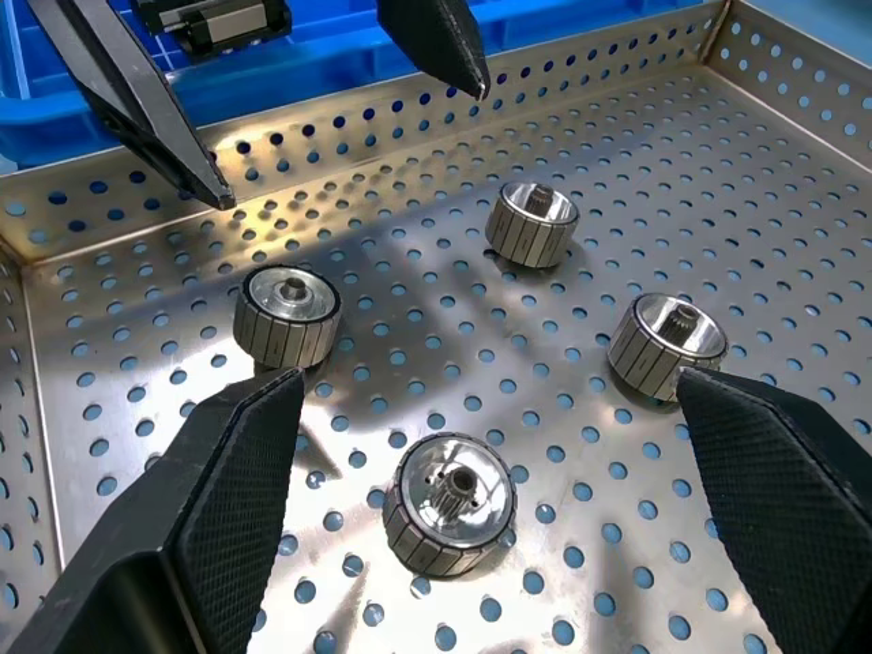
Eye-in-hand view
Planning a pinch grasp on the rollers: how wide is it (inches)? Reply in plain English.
The true width of the rollers is 1.3 inches.
